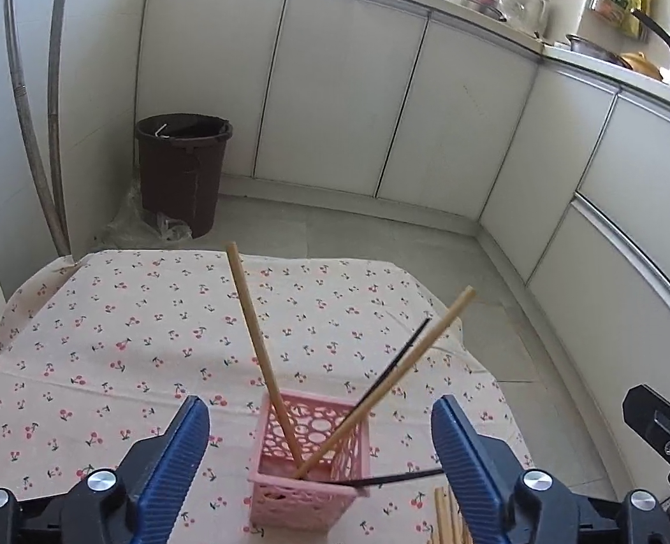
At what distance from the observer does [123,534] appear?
0.184 feet

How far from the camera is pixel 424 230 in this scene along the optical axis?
1372mm

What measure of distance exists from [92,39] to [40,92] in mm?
233

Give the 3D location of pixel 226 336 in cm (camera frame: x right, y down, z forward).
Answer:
(-11.9, 7.0, 41.8)

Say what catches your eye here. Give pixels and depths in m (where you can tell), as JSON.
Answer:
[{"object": "brown bin", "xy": [183, 169], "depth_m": 0.873}, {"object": "pink perforated basket", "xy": [312, 465]}, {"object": "cherry-print cloth", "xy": [119, 348], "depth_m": 0.370}]

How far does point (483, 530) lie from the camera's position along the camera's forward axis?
6.9 cm

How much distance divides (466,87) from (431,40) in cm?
18.5

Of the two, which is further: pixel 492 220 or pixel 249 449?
pixel 492 220

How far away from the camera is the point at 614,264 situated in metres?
0.74

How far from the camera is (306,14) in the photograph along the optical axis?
3.007 ft

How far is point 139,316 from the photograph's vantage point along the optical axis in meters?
0.41

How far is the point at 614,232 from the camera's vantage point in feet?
2.44

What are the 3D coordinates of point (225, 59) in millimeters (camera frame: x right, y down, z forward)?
(-300, -608, 968)

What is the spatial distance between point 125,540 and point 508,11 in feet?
5.70

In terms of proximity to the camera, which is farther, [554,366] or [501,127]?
[501,127]

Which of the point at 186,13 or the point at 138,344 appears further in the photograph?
the point at 186,13

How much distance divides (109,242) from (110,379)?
2.150 feet

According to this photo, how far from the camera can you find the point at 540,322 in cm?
100.9
